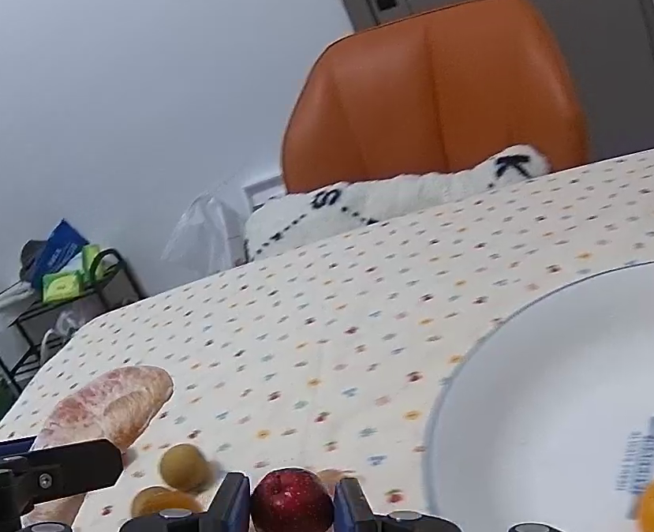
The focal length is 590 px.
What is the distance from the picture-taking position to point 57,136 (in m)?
1.812

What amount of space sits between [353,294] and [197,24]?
57.31 inches

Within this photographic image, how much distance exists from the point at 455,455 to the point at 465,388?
0.036 m

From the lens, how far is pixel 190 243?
165.6cm

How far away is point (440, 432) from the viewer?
0.222 metres

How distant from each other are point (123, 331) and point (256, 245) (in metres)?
0.347

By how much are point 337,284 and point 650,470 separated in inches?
11.71

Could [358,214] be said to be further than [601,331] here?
Yes

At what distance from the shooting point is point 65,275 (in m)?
1.827

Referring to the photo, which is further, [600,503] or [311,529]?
[600,503]

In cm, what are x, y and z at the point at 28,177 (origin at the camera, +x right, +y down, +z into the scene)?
(-104.3, -34.0, 188.7)

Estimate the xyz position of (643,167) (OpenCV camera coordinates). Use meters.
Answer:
(0.270, -0.092, 0.450)

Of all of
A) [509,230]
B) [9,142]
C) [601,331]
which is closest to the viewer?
[601,331]

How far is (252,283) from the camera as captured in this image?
1.751 feet

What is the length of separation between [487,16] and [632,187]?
1.337 ft

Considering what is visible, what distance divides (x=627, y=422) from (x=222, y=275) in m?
0.429

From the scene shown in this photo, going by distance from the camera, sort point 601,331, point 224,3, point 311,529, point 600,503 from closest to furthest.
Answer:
point 311,529, point 600,503, point 601,331, point 224,3

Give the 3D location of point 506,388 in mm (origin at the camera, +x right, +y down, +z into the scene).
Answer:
(80, 52, 249)

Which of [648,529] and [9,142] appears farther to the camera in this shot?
[9,142]

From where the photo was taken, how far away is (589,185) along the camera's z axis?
1.514ft

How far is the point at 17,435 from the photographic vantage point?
1.440 feet

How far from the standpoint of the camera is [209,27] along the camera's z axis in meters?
1.630

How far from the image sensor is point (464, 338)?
0.336 m
